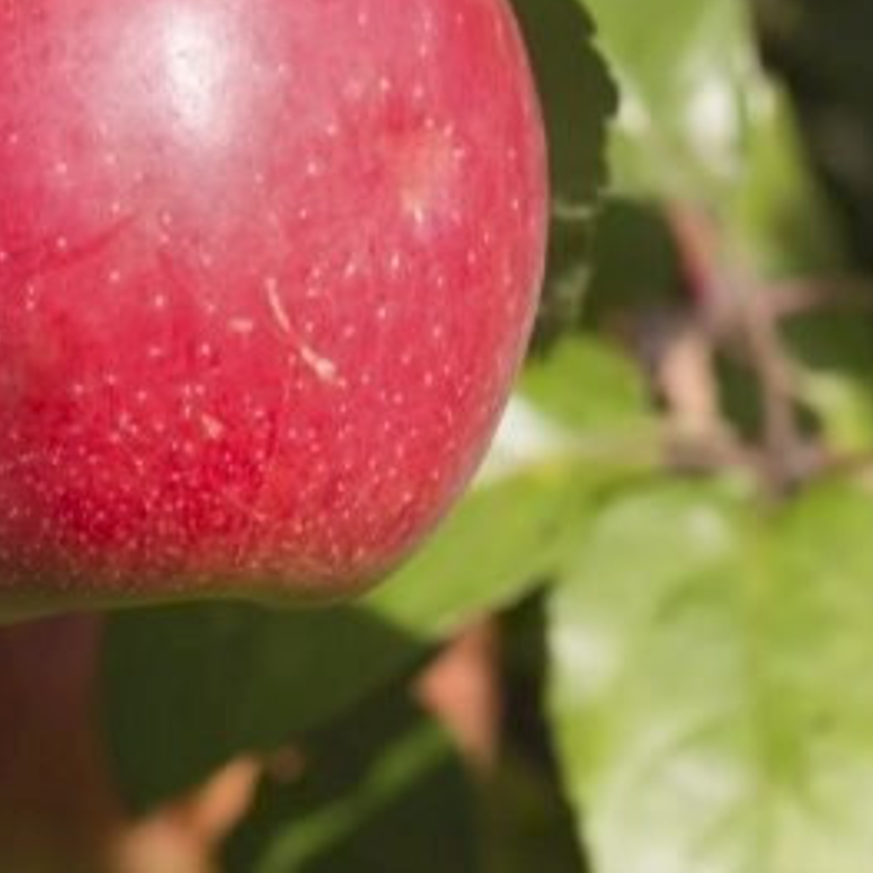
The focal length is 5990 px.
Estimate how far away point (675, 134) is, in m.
0.671
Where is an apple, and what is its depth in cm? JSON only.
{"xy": [111, 220], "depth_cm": 47.4}
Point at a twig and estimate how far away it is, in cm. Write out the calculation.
Position in the image: (751, 336)
Opposite edges: (685, 204), (801, 476)
Apparent size = √((801 - 685)² + (476 - 204)²) = 296 px
Actual size ≈ 3.3 cm
Distance from the camera = focal length · actual size / apparent size = 5990 · 3.3 / 296 = 66.8 cm
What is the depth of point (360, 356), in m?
0.481
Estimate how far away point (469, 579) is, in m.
0.605
